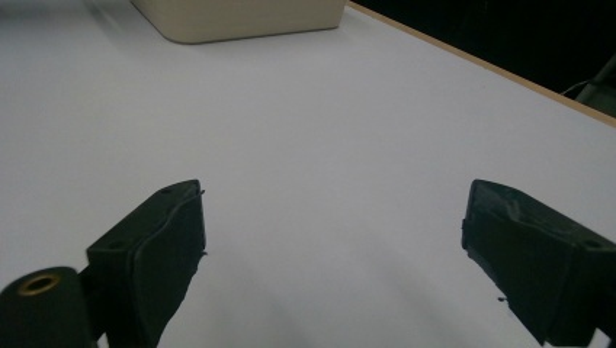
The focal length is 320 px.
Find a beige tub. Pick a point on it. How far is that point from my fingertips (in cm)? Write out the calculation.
Where the fingertips would meet: pixel (332, 192), depth ≈ 11.2 cm
Beige tub: pixel (238, 19), depth ≈ 34.7 cm
Ahead = object depth - fingertip depth = 34.7 - 11.2 = 23.5 cm
Right of the fingertips ≈ -8.4 cm
Down from the fingertips ≈ -17.7 cm
Distance = sqrt(ahead^2 + right^2 + down^2) = sqrt(23.5^2 + (-8.4)^2 + (-17.7)^2) = 30.6 cm
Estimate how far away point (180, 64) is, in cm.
30.1
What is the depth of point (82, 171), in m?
0.184
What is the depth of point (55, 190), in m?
0.172
